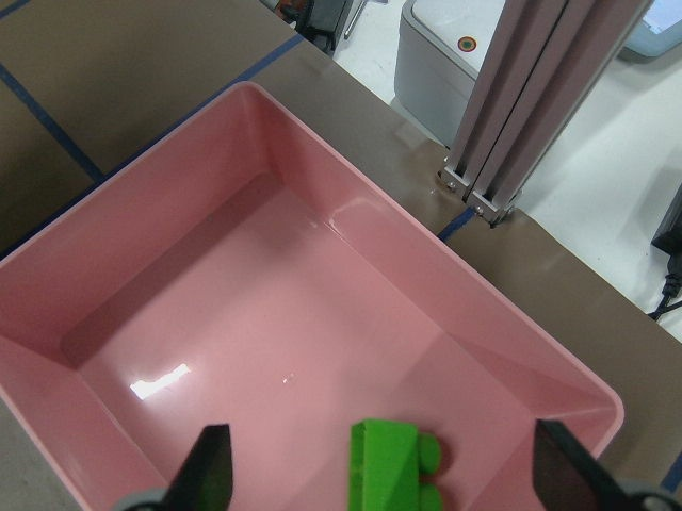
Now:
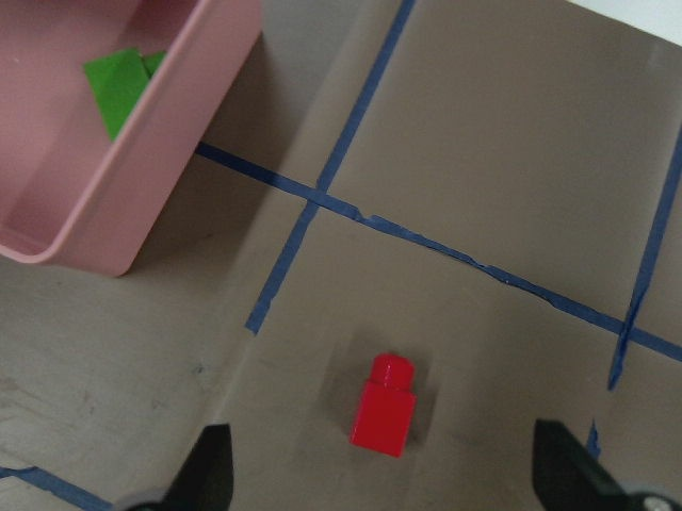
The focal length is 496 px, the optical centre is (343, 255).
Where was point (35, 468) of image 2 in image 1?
out of view
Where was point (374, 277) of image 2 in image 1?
out of view
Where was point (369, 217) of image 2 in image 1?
out of view
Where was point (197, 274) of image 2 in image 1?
out of view
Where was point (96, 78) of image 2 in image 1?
[374, 464]
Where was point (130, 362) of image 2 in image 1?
out of view
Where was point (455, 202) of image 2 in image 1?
out of view
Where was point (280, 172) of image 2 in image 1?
out of view
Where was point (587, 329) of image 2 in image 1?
out of view
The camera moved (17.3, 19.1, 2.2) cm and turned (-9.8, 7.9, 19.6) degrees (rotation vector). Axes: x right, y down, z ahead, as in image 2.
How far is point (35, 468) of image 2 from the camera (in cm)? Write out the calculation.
In image 1: out of view, so can't triangulate
Estimated depth ≈ 30.6 cm
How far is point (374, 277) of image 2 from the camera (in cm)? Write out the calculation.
In image 1: out of view, so can't triangulate
Estimated depth ≈ 34.1 cm
